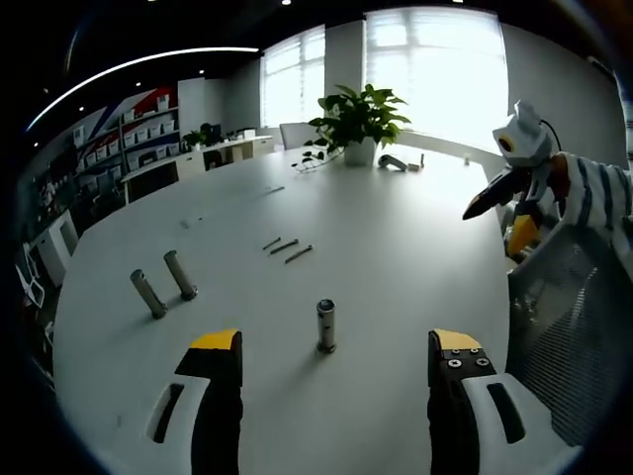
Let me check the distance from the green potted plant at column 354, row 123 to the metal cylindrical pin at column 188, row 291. roughly 78.4 centimetres
